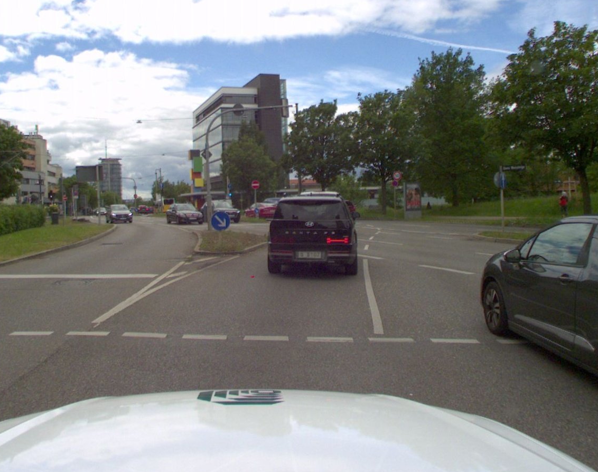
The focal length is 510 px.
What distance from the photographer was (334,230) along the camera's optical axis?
393 inches

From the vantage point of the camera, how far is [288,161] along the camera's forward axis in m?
44.9

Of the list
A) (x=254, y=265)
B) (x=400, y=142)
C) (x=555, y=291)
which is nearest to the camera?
(x=555, y=291)

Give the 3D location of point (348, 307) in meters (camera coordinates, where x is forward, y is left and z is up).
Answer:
(8.05, -0.69, -1.05)

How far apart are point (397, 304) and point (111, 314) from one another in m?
4.33

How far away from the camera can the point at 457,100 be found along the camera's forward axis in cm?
4042

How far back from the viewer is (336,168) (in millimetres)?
44786

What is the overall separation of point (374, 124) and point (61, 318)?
3244 centimetres

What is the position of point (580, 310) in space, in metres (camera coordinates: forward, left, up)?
(4.56, -2.23, -0.57)

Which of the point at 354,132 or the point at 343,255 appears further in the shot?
the point at 354,132

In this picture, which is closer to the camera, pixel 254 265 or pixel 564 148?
pixel 254 265

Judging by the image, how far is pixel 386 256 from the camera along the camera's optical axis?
50.5 ft

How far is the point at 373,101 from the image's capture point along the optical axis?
40113 mm

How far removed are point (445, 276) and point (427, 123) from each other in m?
35.1

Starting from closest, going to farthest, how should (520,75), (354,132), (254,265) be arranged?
(254,265)
(520,75)
(354,132)

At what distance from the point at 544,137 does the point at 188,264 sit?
62.3 ft

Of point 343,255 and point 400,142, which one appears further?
point 400,142

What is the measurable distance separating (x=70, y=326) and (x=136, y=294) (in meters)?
2.30

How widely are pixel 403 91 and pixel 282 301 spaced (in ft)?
133

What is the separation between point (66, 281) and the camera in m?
10.3

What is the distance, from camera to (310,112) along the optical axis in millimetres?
46292

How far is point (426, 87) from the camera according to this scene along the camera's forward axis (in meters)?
43.3

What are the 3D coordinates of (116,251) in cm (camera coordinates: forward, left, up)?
(1689, 629, -51)
